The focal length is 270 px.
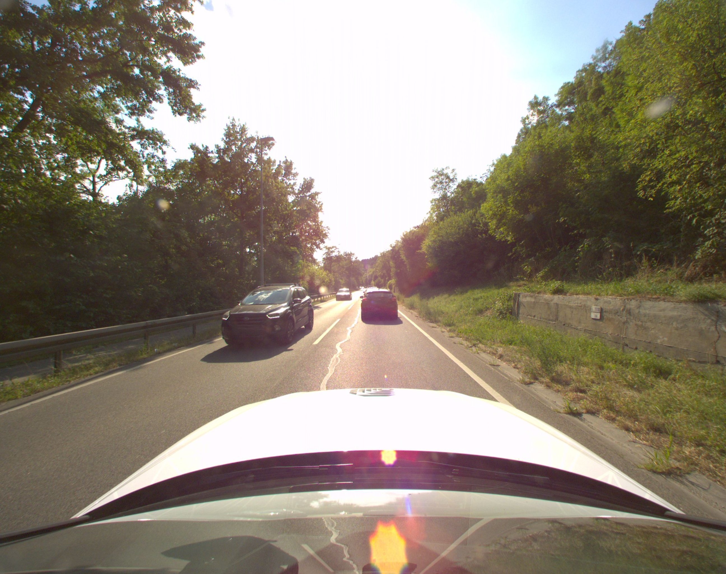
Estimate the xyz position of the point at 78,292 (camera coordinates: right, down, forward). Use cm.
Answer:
(-934, 21, 877)

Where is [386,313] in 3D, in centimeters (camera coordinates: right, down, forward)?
(86, 129, 1251)

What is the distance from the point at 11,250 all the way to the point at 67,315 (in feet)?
8.24

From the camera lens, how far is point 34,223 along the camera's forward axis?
7.33 metres

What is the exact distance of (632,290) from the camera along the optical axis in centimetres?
532

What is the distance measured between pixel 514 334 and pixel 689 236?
4.13 metres

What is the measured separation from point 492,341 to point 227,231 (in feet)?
66.4

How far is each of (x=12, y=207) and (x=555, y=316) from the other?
548 inches

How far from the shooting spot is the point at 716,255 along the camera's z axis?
6.32m

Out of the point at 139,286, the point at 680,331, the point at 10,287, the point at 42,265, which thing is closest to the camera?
the point at 680,331

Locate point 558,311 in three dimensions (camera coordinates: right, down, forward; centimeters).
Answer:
(488, 66, 696)

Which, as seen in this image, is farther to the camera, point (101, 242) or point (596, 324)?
point (101, 242)

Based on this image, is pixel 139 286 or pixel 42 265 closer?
pixel 42 265

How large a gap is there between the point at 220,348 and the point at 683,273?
1136 cm

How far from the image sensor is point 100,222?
8.59 meters

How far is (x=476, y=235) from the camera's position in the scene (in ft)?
63.9

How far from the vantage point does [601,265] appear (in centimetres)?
834

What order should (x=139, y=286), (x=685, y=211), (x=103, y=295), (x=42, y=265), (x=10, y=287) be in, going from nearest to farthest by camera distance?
1. (x=685, y=211)
2. (x=10, y=287)
3. (x=42, y=265)
4. (x=103, y=295)
5. (x=139, y=286)

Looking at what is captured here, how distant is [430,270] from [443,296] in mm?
7094

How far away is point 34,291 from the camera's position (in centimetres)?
744

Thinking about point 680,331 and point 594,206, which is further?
point 594,206

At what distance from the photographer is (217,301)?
53.3 ft

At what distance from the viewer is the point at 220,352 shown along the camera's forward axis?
22.5ft
